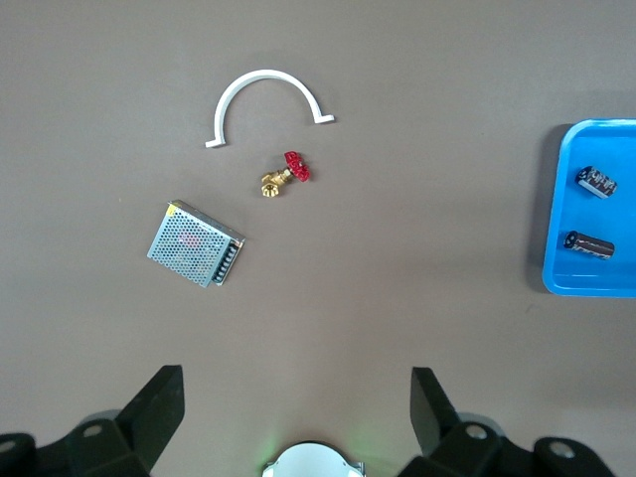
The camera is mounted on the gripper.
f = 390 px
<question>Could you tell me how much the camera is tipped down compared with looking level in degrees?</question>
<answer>77</answer>
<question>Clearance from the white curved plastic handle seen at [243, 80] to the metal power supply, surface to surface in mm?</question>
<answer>95</answer>
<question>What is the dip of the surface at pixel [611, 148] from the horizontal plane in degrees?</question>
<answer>1</answer>
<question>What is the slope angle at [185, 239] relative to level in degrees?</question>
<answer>4</answer>
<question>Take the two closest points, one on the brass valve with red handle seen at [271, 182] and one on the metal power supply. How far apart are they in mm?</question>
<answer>78</answer>
